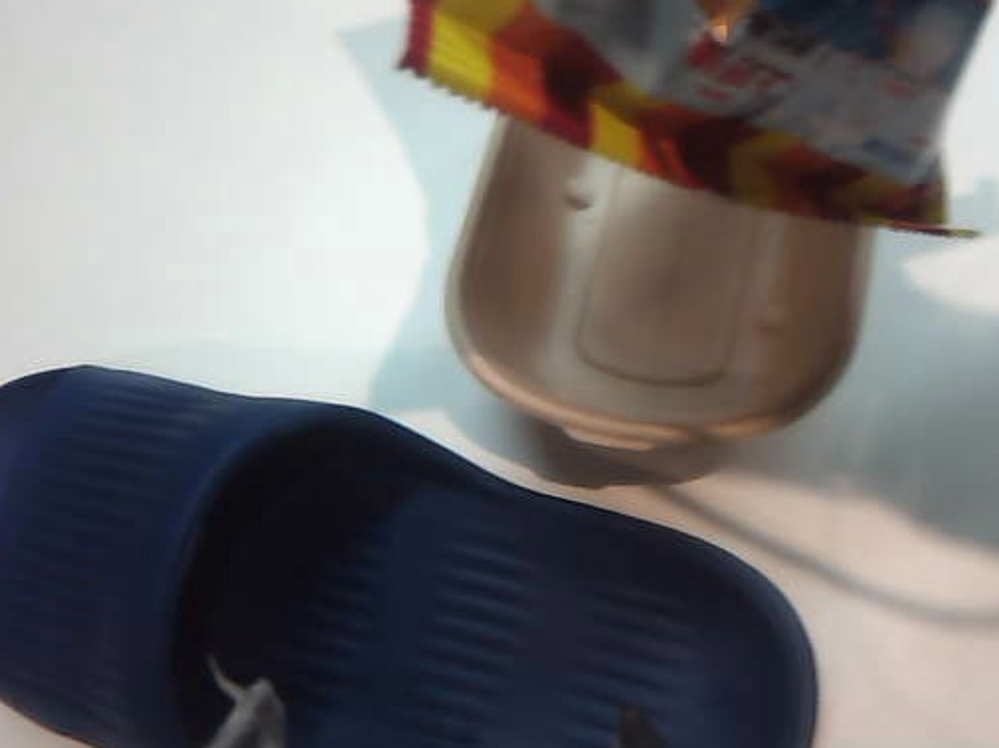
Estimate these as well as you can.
If a strip of tape covers one side edge of the picture far enough to hide the plastic packet at (754, 52) but not the dark blue ribbed rubber slipper, which edge is it on: left or right?
Answer:
right
Would a person facing the camera see the dark blue ribbed rubber slipper to the left of the plastic packet at (754, 52)?
Answer:
no
Leaving out the nearer of the dark blue ribbed rubber slipper and the plastic packet at (754, 52) to the camera, is the dark blue ribbed rubber slipper the one left?
Answer:
yes
